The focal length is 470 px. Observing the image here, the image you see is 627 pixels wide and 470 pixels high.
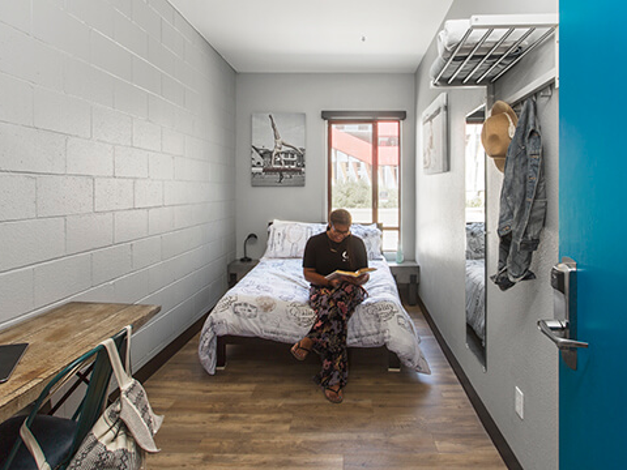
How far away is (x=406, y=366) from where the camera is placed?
323 cm

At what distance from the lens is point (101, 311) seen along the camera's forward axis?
1985 mm

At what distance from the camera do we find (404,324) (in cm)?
315

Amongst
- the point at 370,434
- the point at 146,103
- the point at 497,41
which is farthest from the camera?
the point at 146,103

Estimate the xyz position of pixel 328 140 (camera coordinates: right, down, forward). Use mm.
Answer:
(164, -1079, 5427)

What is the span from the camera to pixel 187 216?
3.74 m

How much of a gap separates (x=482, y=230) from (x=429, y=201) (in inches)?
75.3

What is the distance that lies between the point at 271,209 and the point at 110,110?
2.95m

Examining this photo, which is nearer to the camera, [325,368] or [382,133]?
[325,368]

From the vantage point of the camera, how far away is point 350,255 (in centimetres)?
322

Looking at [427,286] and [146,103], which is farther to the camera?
[427,286]

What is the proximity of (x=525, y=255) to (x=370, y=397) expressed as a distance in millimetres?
1543

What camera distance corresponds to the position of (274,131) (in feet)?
17.4

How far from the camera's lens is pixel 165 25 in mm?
3262

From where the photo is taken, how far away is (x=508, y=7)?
6.96 feet

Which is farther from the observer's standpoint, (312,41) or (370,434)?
(312,41)

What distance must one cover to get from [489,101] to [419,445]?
5.71ft

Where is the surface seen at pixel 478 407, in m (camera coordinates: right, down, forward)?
(0.92, 0.97, 2.72)

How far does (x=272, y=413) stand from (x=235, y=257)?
282cm

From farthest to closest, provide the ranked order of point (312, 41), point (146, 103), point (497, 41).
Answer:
point (312, 41) > point (146, 103) > point (497, 41)

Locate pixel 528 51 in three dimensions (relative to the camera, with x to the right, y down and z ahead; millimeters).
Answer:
(826, -709, 1888)

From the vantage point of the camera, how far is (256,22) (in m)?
3.79

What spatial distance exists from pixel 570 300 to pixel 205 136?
3651mm
